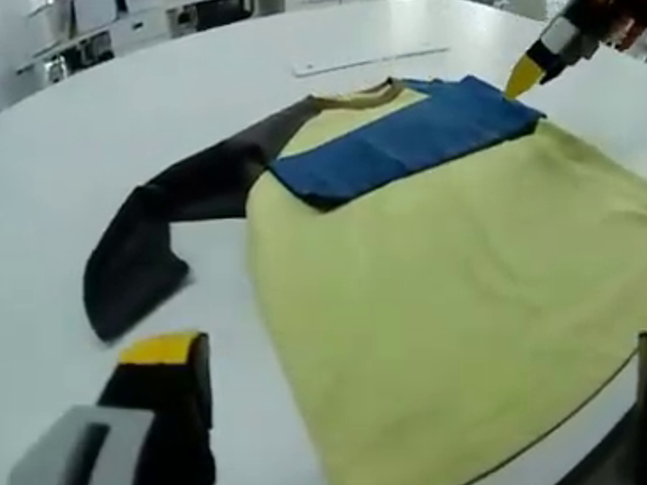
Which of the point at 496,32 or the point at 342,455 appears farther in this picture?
the point at 496,32

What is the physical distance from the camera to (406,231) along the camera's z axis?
27.4cm

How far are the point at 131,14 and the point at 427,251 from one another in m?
2.445

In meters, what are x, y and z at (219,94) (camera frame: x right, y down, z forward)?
(-0.172, -0.218, 0.532)

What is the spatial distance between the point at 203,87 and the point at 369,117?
0.328 meters

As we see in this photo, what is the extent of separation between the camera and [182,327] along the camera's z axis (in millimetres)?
241

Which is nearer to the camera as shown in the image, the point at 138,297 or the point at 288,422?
the point at 288,422

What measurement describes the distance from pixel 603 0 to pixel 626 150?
18.6 centimetres

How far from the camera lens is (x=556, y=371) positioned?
175mm

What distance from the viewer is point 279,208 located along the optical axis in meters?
0.313

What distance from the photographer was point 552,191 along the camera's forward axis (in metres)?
0.281

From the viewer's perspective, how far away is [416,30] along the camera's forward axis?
703 millimetres

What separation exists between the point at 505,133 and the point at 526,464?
326 mm

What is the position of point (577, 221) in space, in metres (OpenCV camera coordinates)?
(0.203, -0.011, 0.251)

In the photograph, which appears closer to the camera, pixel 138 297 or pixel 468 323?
pixel 468 323

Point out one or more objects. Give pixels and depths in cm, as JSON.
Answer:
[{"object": "black sleeve", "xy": [168, 219], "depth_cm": 31.9}, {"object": "brown collar", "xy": [369, 92], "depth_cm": 45.8}, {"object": "yellow garment", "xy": [457, 277], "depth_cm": 23.7}]

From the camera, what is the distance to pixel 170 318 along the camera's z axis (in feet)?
0.810

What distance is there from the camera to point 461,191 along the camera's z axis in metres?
0.298
